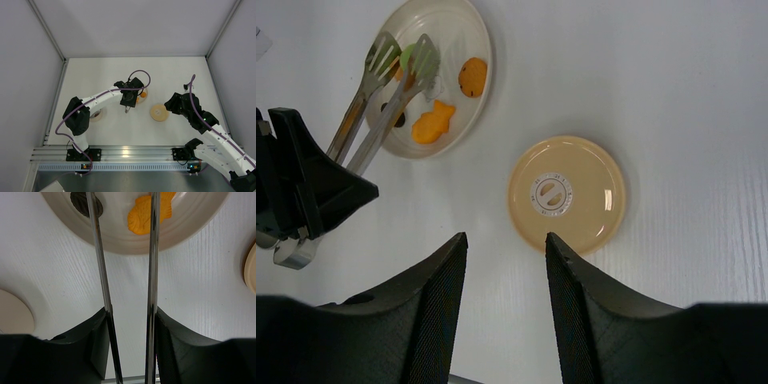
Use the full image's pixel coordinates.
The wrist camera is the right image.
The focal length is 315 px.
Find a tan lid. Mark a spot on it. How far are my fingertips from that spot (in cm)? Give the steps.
Where the fingertips would meet: at (504, 237), depth ≈ 14.9 cm
Tan lid: at (590, 178), depth ≈ 28.5 cm
Ahead = object depth − fingertip depth = 28.5 − 14.9 = 13.6 cm
Right of the fingertips ≈ 7.5 cm
Down from the fingertips ≈ -3.5 cm
Distance = √(ahead² + right² + down²) = √(13.6² + 7.5² + (-3.5)²) = 15.9 cm
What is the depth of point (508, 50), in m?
0.339
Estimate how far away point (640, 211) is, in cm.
27.6
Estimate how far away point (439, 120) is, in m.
0.363
